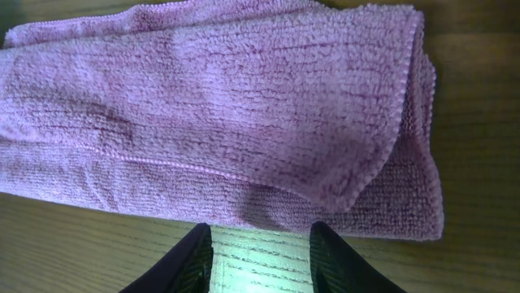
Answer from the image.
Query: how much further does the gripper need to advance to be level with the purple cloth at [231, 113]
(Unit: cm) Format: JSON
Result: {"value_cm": 3.7}
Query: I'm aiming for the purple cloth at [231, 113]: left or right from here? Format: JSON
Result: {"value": "left"}
